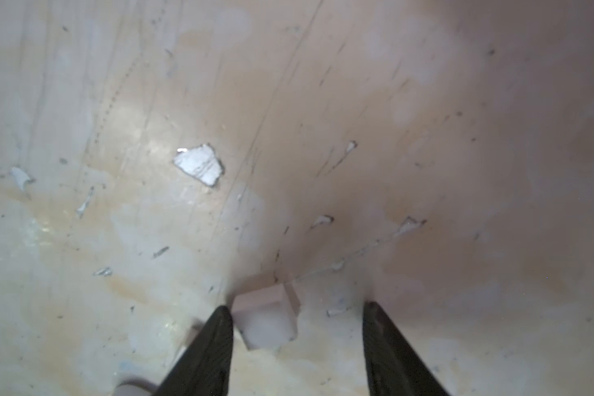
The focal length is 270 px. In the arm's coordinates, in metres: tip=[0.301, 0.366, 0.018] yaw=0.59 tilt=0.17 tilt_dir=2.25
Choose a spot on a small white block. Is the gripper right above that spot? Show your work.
Small white block: at (267, 320)
Where the gripper would land: (298, 320)
Gap right in the picture ≈ -0.011 m
Gap up in the picture ≈ 0.006 m
Picture right, in the arm's axes = (cos(yaw), sin(yaw)) = (cos(0.59), sin(0.59)) = (0.831, 0.556)
Picture up, in the arm's axes = (-sin(yaw), cos(yaw)) = (-0.556, 0.831)
Move = gap right × picture right + gap up × picture up = -0.011 × (0.831, 0.556) + 0.006 × (-0.556, 0.831) = (-0.012, -0.001) m
Goal = tip + move = (0.301, 0.366) + (-0.012, -0.001) = (0.289, 0.365) m
Length of the move = √((-0.012)² + (-0.001)²) = 0.012 m
Lined up (within 0.02 m)? 0.012 < 0.02, so yes
